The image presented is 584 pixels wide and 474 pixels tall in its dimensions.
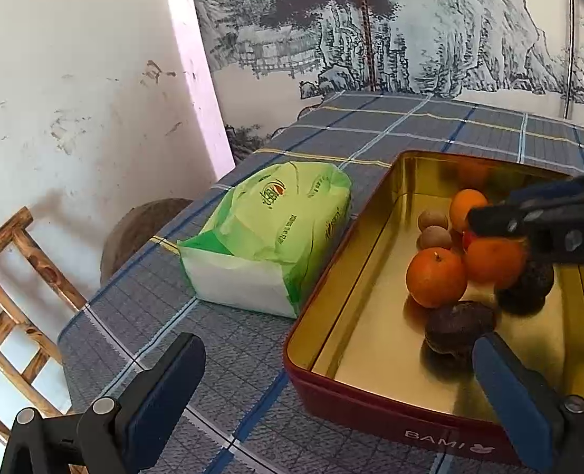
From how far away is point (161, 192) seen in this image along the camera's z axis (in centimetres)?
93.9

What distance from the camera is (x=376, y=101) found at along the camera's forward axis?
613 mm

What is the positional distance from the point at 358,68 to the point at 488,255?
69.1 centimetres

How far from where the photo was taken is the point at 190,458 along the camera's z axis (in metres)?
0.149

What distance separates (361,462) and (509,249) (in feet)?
0.501

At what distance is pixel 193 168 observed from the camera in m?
1.034

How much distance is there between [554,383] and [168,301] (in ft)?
0.946

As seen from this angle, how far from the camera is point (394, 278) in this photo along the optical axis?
0.229 m

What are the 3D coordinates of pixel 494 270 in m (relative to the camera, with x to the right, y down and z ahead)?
(0.125, 0.021, 0.173)

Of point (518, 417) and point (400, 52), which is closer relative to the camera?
point (518, 417)

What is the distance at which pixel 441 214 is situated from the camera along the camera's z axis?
0.242 m

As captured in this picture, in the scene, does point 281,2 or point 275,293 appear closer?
point 275,293

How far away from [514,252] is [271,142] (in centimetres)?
40.8

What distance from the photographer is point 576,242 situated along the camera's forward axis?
0.074m

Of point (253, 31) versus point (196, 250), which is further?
point (253, 31)

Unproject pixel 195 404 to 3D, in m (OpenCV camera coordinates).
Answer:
(-0.063, 0.103, 0.178)

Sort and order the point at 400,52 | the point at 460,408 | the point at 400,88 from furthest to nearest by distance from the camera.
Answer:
the point at 400,88
the point at 400,52
the point at 460,408

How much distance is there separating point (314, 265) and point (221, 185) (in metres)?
0.237

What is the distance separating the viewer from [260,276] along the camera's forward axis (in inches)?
7.86

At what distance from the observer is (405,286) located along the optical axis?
8.67 inches

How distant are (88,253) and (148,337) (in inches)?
26.87

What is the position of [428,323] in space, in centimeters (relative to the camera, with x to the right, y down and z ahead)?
(7.6, 5.0, 16.9)

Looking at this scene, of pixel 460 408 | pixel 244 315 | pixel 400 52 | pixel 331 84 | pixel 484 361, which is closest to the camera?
pixel 484 361
